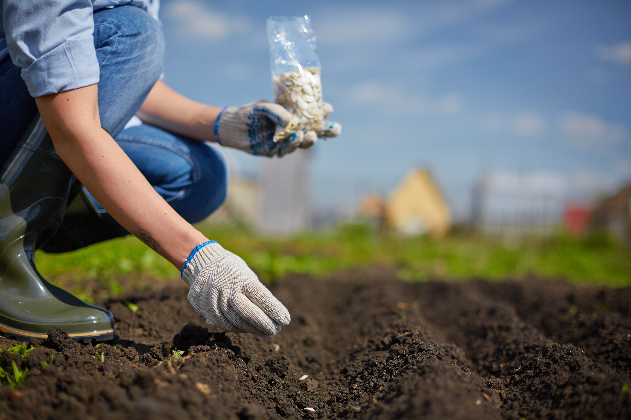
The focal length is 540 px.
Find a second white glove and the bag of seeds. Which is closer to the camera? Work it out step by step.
Second white glove: at (231, 293), depth ≈ 65.3 cm
Bag of seeds: at (296, 74), depth ≈ 84.5 cm
Comparison: 65.3 < 84.5
Closer to the camera: second white glove
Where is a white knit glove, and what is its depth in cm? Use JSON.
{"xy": [264, 128], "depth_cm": 87.5}
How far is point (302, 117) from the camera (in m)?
0.83
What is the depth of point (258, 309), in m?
0.66
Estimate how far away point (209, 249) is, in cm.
65.6
